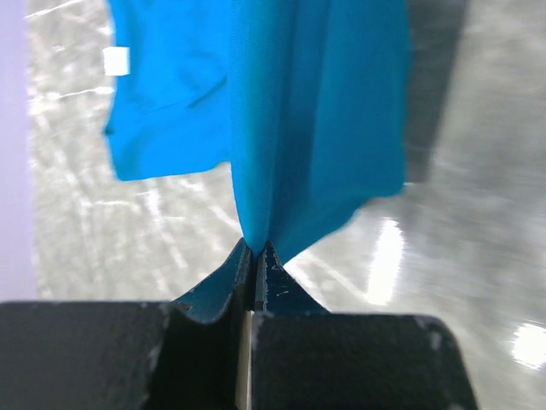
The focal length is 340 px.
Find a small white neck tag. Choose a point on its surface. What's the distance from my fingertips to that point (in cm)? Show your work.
Where the fingertips would meet: at (258, 247), depth ≈ 14.9 cm
Small white neck tag: at (116, 55), depth ≈ 33.8 cm
Forward = object depth - fingertip depth = 33.8 - 14.9 = 18.9 cm
Right of the fingertips ≈ -15.3 cm
Down from the fingertips ≈ -17.2 cm
Distance = √(forward² + right² + down²) = √(18.9² + (-15.3)² + (-17.2)²) = 29.8 cm
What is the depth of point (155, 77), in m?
0.31
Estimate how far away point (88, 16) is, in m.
0.36
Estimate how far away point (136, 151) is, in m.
0.33
